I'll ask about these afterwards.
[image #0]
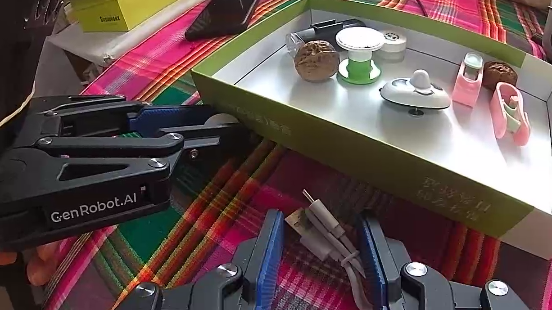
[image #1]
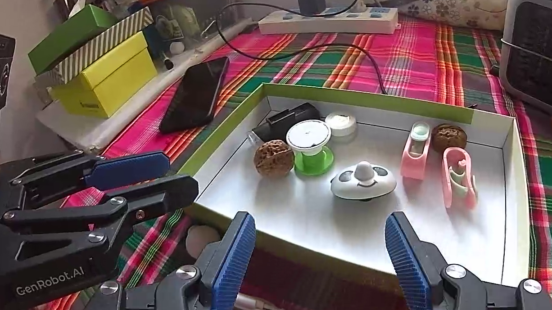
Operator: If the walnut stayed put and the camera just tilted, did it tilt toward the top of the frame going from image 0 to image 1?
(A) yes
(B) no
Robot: (A) yes
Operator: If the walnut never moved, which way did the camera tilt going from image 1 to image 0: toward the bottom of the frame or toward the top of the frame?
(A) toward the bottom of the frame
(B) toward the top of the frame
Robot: (A) toward the bottom of the frame
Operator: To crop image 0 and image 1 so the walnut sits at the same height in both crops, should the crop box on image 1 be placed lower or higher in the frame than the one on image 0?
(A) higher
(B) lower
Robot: (B) lower
